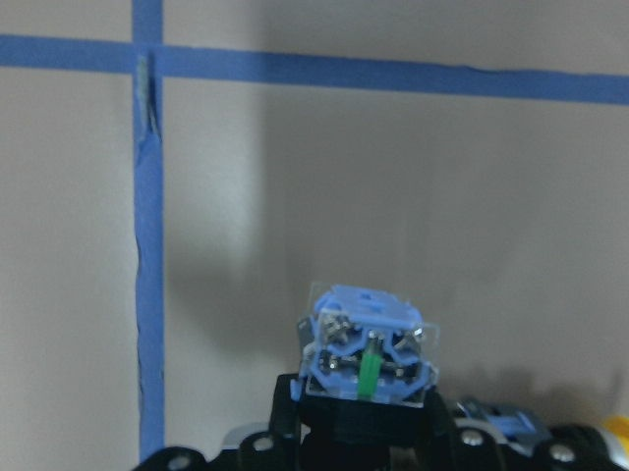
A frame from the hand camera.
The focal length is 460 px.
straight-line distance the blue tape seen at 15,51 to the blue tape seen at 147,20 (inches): 1.8
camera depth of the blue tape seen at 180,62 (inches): 6.1
